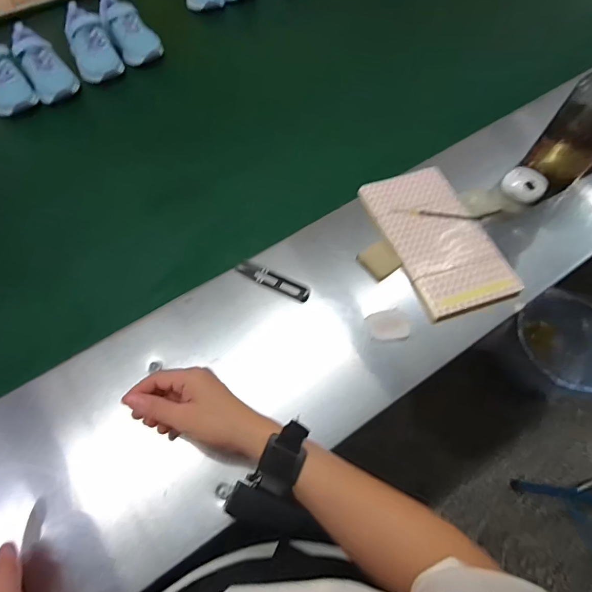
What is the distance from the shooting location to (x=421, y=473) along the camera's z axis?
1.111m

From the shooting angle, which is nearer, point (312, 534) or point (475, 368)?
point (312, 534)

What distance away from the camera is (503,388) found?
1.169m

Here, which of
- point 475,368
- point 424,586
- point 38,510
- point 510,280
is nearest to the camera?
point 424,586

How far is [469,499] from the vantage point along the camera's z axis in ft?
3.593

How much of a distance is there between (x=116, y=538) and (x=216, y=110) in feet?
3.935

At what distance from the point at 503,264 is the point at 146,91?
678 millimetres

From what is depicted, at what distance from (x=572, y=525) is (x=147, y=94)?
138.1 cm

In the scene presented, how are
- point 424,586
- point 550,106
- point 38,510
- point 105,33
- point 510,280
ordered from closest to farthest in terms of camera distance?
point 424,586 < point 38,510 < point 510,280 < point 550,106 < point 105,33

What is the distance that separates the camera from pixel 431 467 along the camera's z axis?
3.668 ft

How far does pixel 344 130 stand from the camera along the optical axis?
824mm

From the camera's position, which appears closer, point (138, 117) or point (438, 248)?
point (438, 248)

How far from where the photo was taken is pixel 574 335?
109.1 cm

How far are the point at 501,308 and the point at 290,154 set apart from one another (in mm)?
503

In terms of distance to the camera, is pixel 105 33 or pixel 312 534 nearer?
pixel 312 534

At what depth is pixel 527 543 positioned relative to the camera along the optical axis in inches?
42.00

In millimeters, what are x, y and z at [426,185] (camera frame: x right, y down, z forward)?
(179, -160, 580)

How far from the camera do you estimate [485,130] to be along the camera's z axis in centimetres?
64.3

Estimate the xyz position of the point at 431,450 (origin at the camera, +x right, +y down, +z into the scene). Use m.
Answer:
(0.351, 0.407, 1.131)

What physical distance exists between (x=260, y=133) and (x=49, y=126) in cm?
39.5

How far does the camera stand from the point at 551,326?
3.706 feet

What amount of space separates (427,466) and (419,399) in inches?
6.66

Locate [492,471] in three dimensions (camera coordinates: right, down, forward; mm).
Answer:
(501, 452, 1125)
